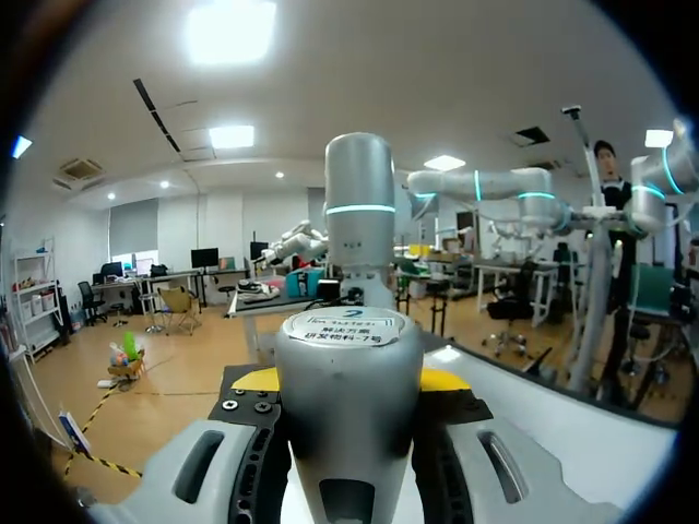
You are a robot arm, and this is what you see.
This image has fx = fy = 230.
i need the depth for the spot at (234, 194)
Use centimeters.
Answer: 425 centimetres
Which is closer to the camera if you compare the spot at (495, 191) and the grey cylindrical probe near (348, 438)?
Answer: the grey cylindrical probe near (348, 438)
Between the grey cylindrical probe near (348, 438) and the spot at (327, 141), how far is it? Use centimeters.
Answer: 356 centimetres
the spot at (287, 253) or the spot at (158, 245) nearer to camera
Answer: the spot at (287, 253)
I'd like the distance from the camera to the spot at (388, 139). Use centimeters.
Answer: 301 centimetres
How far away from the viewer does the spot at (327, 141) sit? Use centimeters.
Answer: 301 centimetres
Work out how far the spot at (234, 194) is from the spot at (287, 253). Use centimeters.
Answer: 376 centimetres
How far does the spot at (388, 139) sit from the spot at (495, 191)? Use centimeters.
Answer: 296 centimetres
